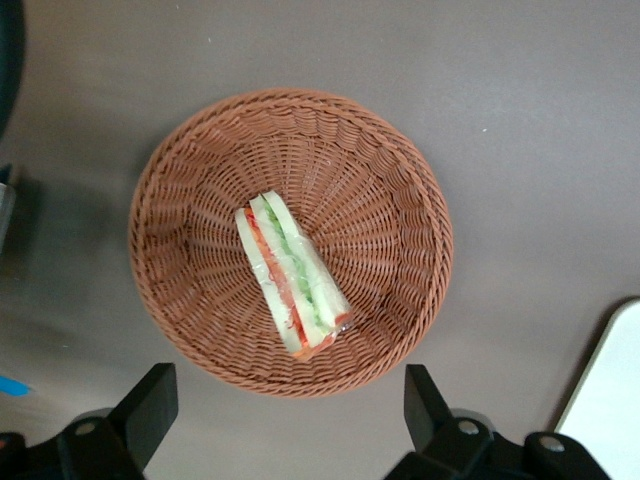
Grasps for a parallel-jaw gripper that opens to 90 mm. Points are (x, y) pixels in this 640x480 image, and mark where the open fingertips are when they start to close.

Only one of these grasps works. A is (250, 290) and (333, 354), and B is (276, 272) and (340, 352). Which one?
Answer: A

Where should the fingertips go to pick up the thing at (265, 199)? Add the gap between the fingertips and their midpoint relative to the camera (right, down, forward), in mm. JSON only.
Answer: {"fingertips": [[265, 324], [344, 288]], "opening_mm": 71, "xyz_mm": [-14, 49, 308]}

